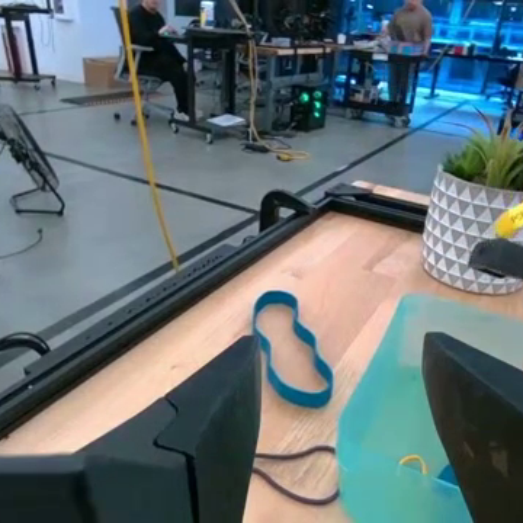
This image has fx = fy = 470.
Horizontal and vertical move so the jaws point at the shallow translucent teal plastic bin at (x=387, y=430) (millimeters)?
right 56 and down 176

